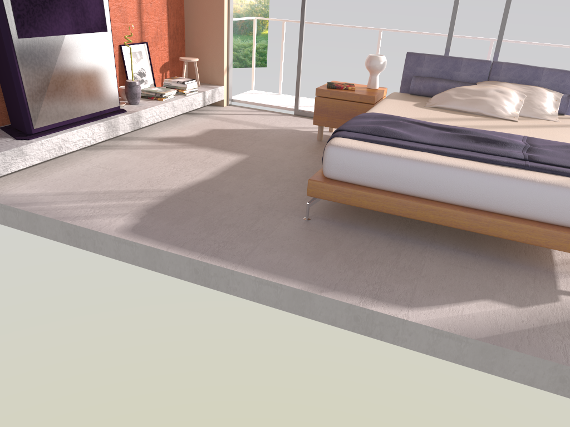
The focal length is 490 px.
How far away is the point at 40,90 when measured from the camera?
156 inches

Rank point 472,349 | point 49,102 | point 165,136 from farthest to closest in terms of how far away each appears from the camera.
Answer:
point 165,136 > point 49,102 > point 472,349

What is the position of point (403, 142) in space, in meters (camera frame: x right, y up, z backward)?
(0.81, 0.49, -3.39)

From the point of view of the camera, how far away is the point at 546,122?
428 centimetres

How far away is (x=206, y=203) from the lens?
369 centimetres

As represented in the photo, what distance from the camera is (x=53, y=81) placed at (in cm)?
407

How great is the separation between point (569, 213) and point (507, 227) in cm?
34

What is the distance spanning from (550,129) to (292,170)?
217cm

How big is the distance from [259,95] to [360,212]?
3.77 m

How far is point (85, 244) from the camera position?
3286mm

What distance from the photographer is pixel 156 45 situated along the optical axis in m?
5.91

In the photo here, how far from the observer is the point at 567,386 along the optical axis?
2.31 metres

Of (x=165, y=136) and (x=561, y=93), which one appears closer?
(x=561, y=93)

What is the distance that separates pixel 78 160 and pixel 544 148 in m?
3.73

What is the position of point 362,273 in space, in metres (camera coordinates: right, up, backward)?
(0.46, -0.36, -2.91)

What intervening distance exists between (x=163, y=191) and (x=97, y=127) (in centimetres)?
117

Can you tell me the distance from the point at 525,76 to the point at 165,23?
4.07m

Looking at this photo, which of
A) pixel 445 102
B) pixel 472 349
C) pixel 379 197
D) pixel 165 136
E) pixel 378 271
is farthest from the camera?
pixel 165 136

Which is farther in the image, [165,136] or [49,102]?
[165,136]

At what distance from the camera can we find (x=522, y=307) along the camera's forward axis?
2687 millimetres

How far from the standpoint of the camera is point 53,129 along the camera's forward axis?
4.19m

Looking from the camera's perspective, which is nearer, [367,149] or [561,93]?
[367,149]

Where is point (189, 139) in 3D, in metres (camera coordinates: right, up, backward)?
(-0.99, 0.77, -5.13)
